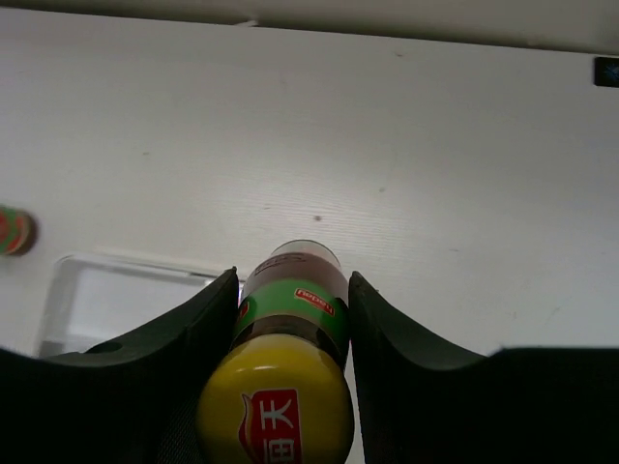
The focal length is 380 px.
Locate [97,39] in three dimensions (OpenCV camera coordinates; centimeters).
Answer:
(-25.7, -24.1, 45.3)

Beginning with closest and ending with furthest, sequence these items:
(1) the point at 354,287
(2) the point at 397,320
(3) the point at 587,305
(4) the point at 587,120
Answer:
(2) the point at 397,320 < (1) the point at 354,287 < (3) the point at 587,305 < (4) the point at 587,120

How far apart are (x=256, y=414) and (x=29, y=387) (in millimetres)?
47

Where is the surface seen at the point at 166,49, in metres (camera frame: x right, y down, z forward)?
(-0.169, -0.223, 0.444)

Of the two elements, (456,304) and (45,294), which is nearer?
(456,304)

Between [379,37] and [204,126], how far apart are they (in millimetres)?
224

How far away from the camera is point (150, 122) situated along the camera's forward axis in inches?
16.99

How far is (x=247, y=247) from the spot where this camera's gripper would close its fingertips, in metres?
0.259

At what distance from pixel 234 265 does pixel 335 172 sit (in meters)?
0.146

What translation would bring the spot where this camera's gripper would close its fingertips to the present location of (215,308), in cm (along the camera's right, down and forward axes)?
(-2.1, 0.4, -4.0)

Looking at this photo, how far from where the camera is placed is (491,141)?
15.80 inches

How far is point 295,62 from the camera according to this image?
431 mm

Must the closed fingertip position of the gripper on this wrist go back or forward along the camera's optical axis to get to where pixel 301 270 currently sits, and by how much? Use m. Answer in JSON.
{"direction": "back", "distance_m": 0.024}

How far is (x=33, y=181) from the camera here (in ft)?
1.410

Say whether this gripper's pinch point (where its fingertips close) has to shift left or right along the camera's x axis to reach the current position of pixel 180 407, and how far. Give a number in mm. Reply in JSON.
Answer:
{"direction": "left", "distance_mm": 22}

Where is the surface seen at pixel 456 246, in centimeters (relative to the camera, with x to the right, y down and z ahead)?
(15.1, 0.8, 38.7)

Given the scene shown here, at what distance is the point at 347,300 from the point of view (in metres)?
0.130

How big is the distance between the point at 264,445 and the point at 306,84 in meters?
0.408

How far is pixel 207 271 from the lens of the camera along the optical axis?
39.9cm

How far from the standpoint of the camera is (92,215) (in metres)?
0.418

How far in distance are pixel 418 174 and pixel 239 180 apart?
19.2 centimetres

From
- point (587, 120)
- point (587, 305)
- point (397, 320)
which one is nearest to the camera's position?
point (397, 320)

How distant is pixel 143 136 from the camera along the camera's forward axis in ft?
1.407

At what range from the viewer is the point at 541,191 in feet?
1.278

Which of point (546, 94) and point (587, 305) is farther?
point (546, 94)

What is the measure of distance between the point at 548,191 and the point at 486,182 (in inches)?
2.49

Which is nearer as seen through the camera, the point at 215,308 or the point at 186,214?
the point at 215,308
